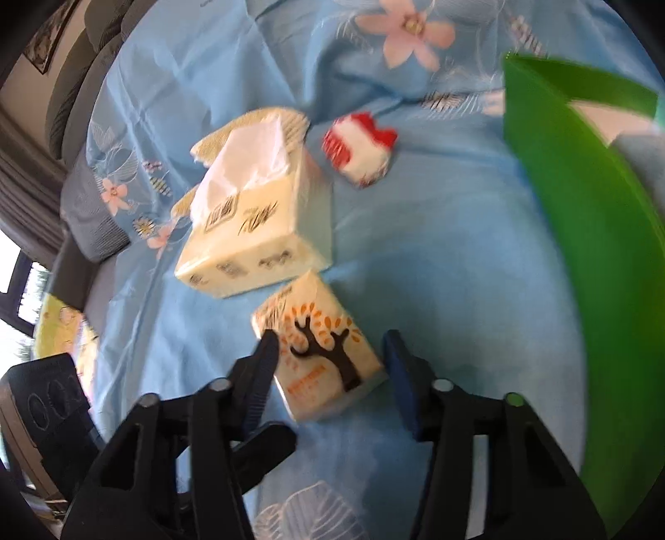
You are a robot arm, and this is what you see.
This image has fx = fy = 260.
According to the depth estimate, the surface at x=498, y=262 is 11.6 centimetres from the camera.
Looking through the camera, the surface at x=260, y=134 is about 15.2 centimetres away.
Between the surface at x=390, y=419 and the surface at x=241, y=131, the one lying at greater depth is the surface at x=241, y=131.
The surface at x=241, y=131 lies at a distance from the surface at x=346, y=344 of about 15.7 centimetres.
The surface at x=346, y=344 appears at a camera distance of 11.2 centimetres.
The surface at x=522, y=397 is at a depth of 6.2 centimetres.
